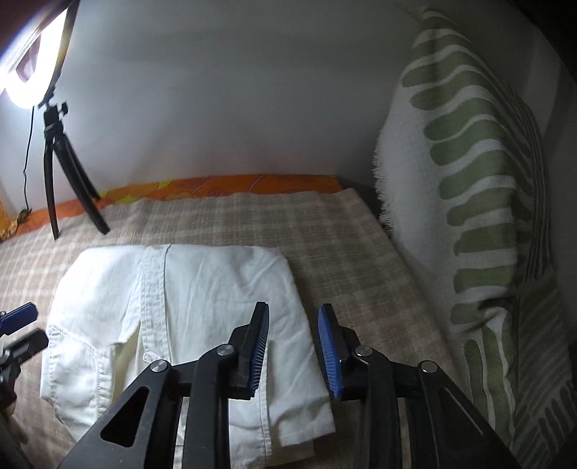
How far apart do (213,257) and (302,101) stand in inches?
12.96

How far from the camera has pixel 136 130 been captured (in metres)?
0.27

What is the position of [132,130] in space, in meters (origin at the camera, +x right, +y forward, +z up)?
(-0.272, 0.266, 0.206)

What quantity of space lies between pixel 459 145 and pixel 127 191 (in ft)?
1.83

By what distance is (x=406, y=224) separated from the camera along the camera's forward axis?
0.30 m

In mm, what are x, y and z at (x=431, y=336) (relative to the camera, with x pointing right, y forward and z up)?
(177, 224, -108)

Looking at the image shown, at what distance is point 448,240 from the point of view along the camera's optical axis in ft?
0.82

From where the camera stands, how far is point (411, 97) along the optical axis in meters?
0.25

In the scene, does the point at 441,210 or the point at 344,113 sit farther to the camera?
the point at 344,113

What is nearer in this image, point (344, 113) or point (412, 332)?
point (412, 332)

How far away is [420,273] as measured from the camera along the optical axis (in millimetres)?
283

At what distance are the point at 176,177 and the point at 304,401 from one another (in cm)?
41.0

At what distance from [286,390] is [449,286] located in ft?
0.82

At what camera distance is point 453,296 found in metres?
0.23

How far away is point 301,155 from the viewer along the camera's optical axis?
1.410 ft

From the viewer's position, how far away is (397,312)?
0.796 feet

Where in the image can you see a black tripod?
(73,173)

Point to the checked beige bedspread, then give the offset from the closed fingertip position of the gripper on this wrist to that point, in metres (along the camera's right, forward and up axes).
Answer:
(324,231), offset (0.048, 0.195, 0.065)

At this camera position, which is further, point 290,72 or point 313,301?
point 290,72
